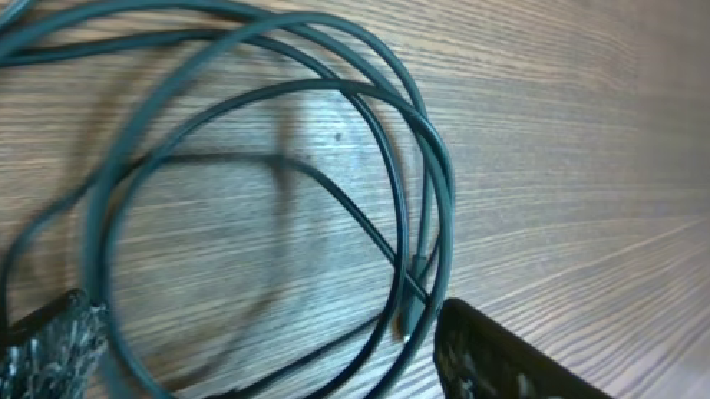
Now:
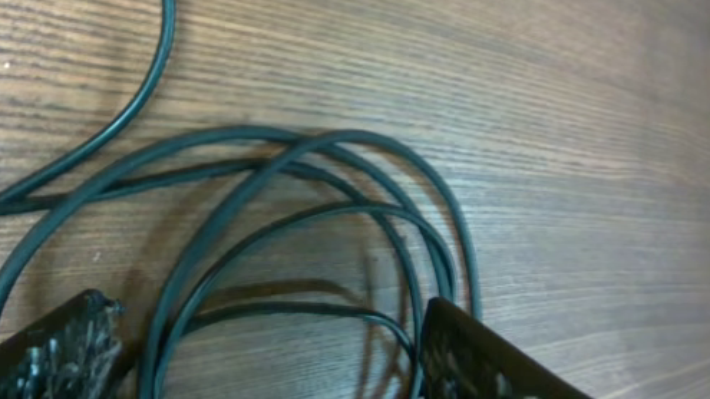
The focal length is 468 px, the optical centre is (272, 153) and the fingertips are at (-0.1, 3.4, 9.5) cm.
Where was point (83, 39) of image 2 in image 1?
out of view
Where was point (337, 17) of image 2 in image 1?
out of view
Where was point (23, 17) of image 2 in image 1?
out of view
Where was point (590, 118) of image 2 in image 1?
[524, 21]
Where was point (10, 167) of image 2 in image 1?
out of view
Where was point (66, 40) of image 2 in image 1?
out of view
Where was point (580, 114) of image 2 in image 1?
[514, 16]
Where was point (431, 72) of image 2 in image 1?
out of view
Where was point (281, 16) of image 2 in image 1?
out of view
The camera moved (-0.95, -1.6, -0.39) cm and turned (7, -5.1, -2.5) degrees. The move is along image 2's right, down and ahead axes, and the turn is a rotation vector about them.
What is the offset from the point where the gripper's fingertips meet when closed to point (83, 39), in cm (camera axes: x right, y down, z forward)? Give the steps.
Same point in image 1: out of view, so can't triangulate
Depth ≈ 12.1 cm
Right of the camera = (x − centre x) × depth ÷ focal length = (83 − 272) × 12.1 ÷ 468 = -4.9 cm
Down from the camera = (y − centre y) × depth ÷ focal length = (39 − 153) × 12.1 ÷ 468 = -2.9 cm
Offset = (right, down, depth) − fingertips = (-4.9, -2.9, 12.1) − (-0.1, 3.4, 9.5) = (-4.8, -6.3, 2.6) cm
Would the fingertips close on that exact spot? no
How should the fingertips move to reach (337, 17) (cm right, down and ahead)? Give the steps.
Same point in image 1: out of view, so can't triangulate
Depth ≈ 16.3 cm
Right of the camera = (x − centre x) × depth ÷ focal length = (337 − 272) × 16.3 ÷ 468 = 2.3 cm
Down from the camera = (y − centre y) × depth ÷ focal length = (17 − 153) × 16.3 ÷ 468 = -4.7 cm
Offset = (right, down, depth) − fingertips = (2.3, -4.7, 16.3) − (-0.1, 3.4, 9.5) = (2.4, -8.1, 6.8) cm
Would the fingertips close on that exact spot? no
